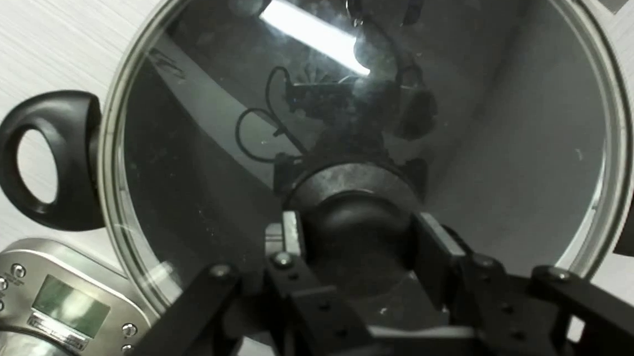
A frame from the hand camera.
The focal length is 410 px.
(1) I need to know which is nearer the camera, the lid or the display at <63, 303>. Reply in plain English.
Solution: The lid is closer.
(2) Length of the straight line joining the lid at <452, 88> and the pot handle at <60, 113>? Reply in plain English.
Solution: The distance is about 0.198 m.
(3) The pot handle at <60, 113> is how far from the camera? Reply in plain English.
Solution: It's roughly 0.216 m from the lens.
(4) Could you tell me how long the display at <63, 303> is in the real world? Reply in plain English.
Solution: About 0.061 m.
